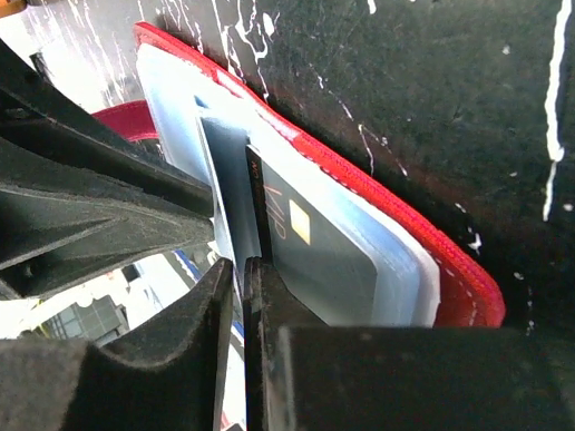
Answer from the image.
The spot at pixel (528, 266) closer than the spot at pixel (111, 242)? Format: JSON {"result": true}
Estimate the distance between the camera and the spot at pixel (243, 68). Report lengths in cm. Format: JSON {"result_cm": 12.1}
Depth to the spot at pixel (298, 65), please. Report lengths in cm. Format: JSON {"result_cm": 10.0}
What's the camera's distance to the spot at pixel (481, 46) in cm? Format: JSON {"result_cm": 6.2}
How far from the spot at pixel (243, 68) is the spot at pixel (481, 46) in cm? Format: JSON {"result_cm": 7.3}
